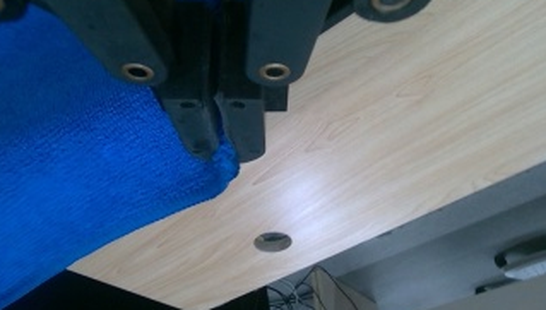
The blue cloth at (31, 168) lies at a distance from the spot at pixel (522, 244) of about 1969 mm.
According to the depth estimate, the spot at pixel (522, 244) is 1649 mm from the camera.
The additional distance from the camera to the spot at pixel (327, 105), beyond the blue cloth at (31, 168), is 199 mm.
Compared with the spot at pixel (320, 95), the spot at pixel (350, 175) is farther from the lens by 77 mm.
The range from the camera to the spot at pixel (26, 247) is 159 mm.
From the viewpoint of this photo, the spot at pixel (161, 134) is 119 mm away.
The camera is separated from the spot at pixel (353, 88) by 316 mm.
